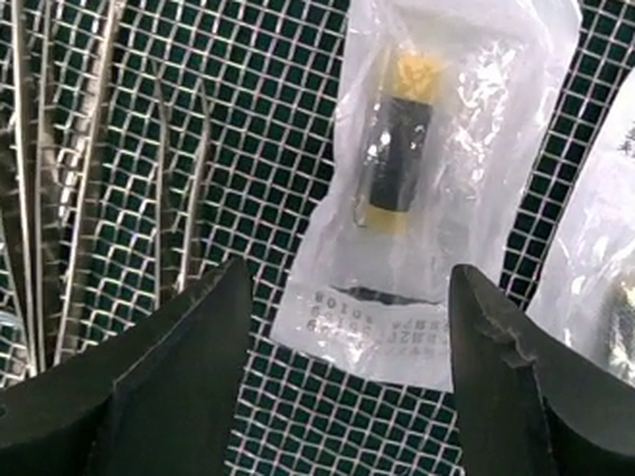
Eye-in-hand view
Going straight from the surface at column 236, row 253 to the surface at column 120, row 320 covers 40 mm.
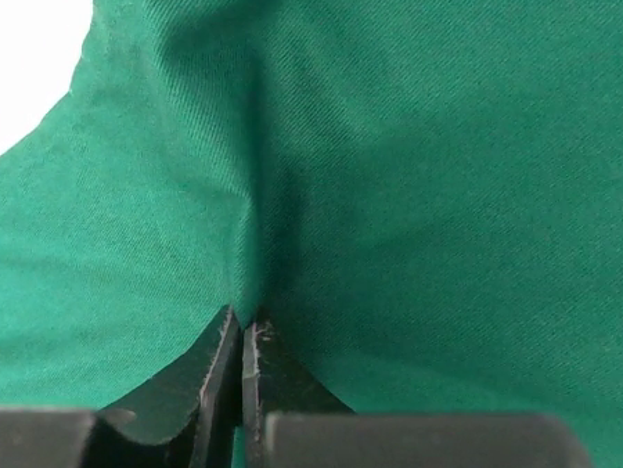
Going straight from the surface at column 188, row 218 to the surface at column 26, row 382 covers 91 mm.
